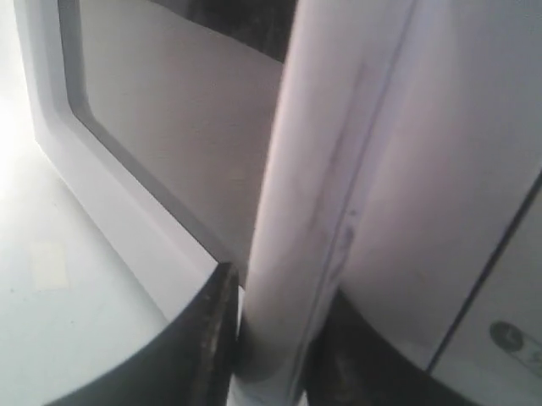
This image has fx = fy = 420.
### If you stretched a string from the surface at [149, 305] straight to the surface at [27, 367], how long would it be? No need to be exact.
I'd say 7cm.

### If you stretched a string from the surface at [261, 277] straight to the surface at [112, 359], how long would it be? No need to be exact.
I'd say 17cm.

### If you stretched a string from the surface at [45, 299] straight to the surface at [20, 286], how long would it be? No need to be exact.
I'd say 2cm.

### I'd like the distance from the camera to the surface at [149, 305]. No need to be exact.
The surface at [149, 305] sits about 25cm away.

### Estimate the distance between the camera and the surface at [20, 286]. No need to be exact.
The camera is 25cm from the surface at [20, 286].

### What's the front-to-back distance from the surface at [261, 277] to the surface at [112, 359], relative to the camera? No need to be exact.
Looks like 13cm.

### Determine whether the surface at [27, 367] is located at a distance greater than 53cm from the camera.
No.

### Give me the depth of the surface at [279, 302]. No need to be exact.
About 9cm.

